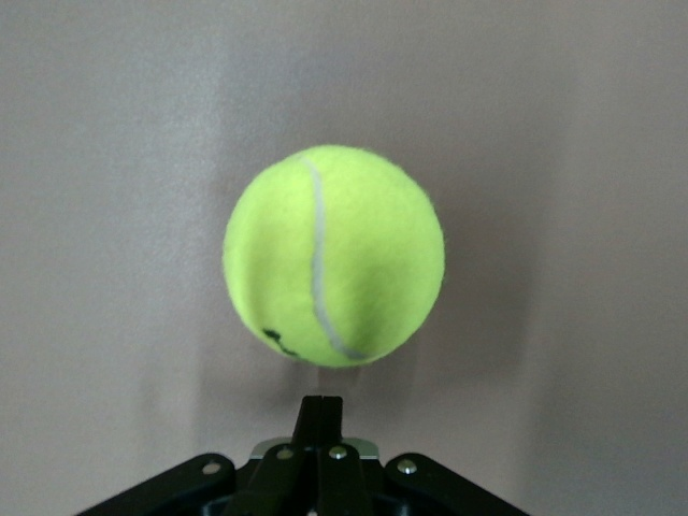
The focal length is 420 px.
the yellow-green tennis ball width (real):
0.06 metres.
